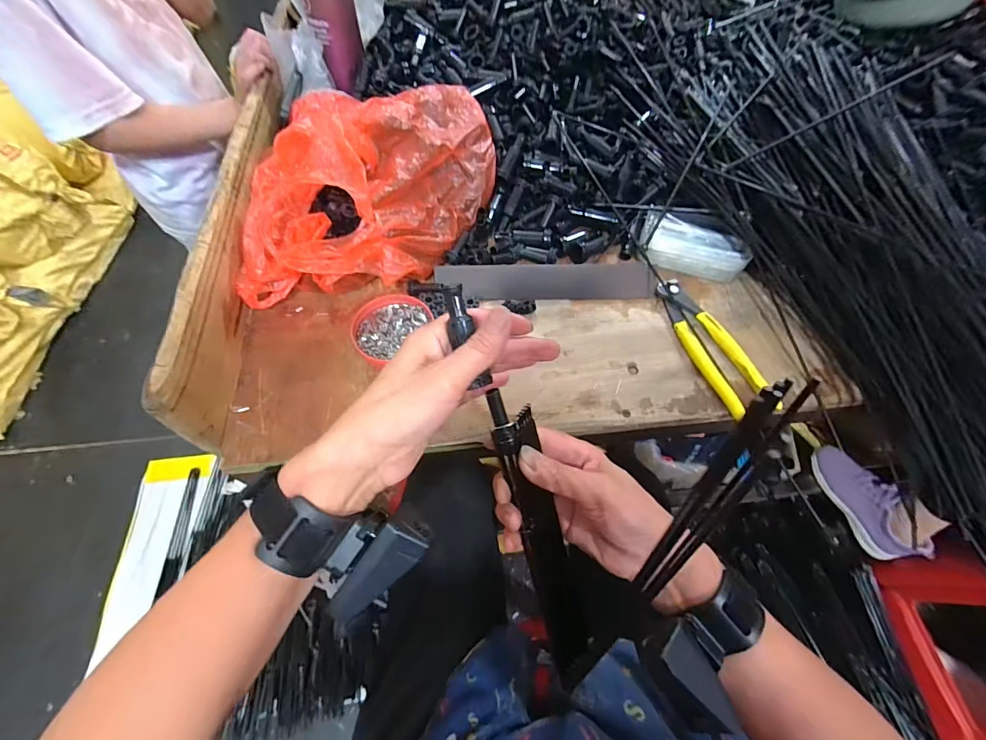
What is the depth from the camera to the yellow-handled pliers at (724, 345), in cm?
42.6
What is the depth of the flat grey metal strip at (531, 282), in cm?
45.2
